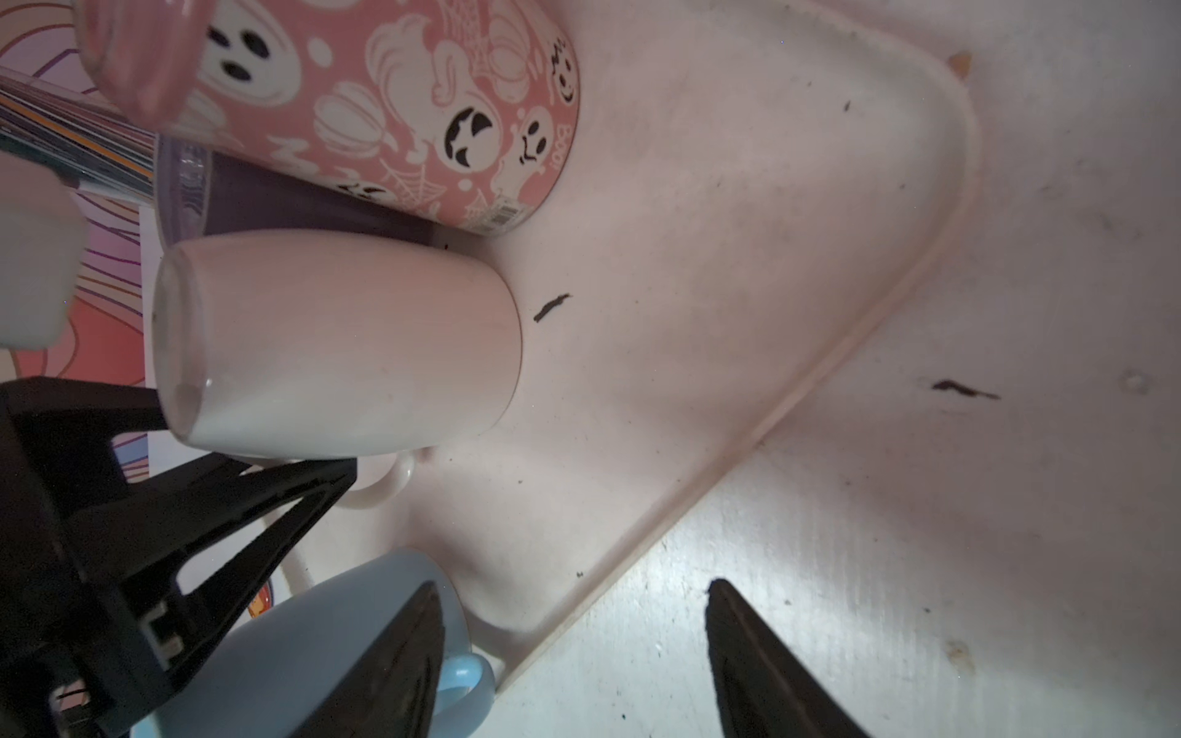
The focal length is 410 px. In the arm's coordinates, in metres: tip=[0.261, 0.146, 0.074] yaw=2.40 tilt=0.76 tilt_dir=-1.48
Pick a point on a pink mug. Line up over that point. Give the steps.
Pink mug: pixel (412, 103)
Where the gripper would land: (658, 526)
Gap right in the picture: about -0.042 m
Gap up in the picture: about 0.118 m
Picture right, in the arm's axes = (cos(yaw), sin(yaw)) = (cos(2.40), sin(2.40)) = (-0.737, 0.675)
Picture up, in the arm's axes = (-sin(yaw), cos(yaw)) = (-0.675, -0.737)
Move = gap right * picture right + gap up * picture up = -0.042 * (-0.737, 0.675) + 0.118 * (-0.675, -0.737) = (-0.049, -0.115) m
New position = tip + move = (0.261, 0.146) + (-0.049, -0.115) = (0.212, 0.031) m
Distance to move = sqrt((-0.049)^2 + (-0.115)^2) = 0.125 m
Lined up to begin with (within 0.02 m)? 0.125 >= 0.02, so no
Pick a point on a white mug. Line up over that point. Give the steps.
White mug: pixel (334, 344)
Where the gripper would land: (658, 526)
Gap right in the picture: about -0.077 m
Gap up in the picture: about 0.059 m
Picture right, in the arm's axes = (cos(yaw), sin(yaw)) = (cos(2.40), sin(2.40)) = (-0.737, 0.675)
Picture up, in the arm's axes = (-sin(yaw), cos(yaw)) = (-0.675, -0.737)
Move = gap right * picture right + gap up * picture up = -0.077 * (-0.737, 0.675) + 0.059 * (-0.675, -0.737) = (0.017, -0.095) m
New position = tip + move = (0.261, 0.146) + (0.017, -0.095) = (0.278, 0.051) m
Distance to move = sqrt(0.017^2 + (-0.095)^2) = 0.097 m
Lined up to begin with (within 0.02 m)? 0.097 >= 0.02, so no
